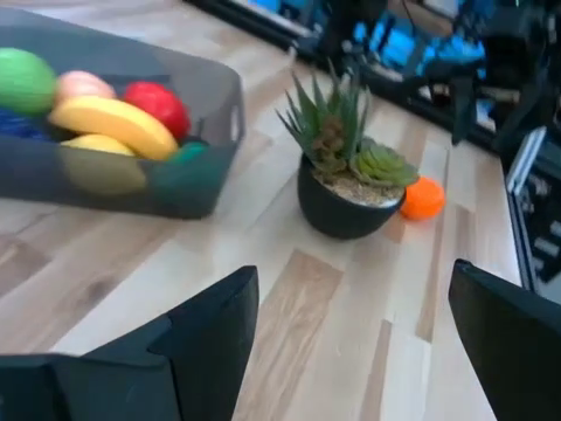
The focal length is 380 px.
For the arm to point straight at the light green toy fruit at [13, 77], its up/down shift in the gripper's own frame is 5.6 centimetres up.
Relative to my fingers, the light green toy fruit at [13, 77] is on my left.
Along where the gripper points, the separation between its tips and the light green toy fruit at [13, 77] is 17.6 centimetres.
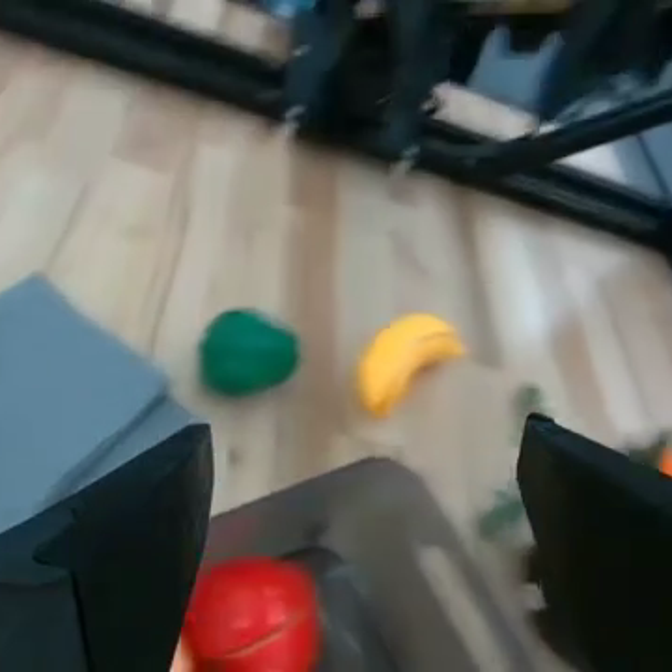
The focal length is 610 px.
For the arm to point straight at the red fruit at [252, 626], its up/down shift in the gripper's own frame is 12.3 centimetres down.
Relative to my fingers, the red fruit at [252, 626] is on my left.
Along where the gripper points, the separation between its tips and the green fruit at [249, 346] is 20.6 centimetres.
